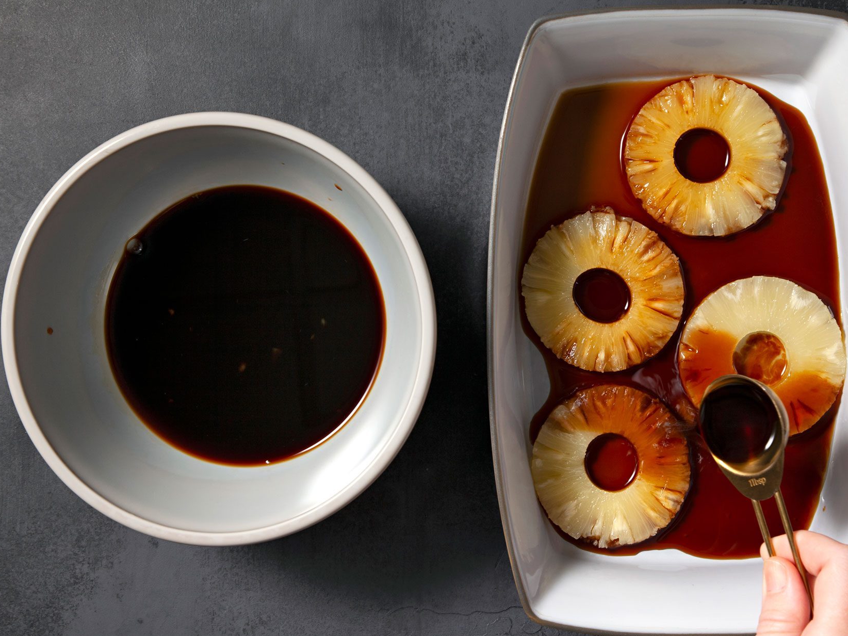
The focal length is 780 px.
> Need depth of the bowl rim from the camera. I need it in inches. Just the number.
14.3
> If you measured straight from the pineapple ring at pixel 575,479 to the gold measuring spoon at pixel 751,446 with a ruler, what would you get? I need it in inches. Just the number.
3.6
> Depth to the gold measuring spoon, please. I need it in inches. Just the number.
15.9
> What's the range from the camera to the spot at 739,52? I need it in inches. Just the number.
16.6
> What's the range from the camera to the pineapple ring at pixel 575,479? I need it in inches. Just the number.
16.5
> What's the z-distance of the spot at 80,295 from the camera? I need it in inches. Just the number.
15.6
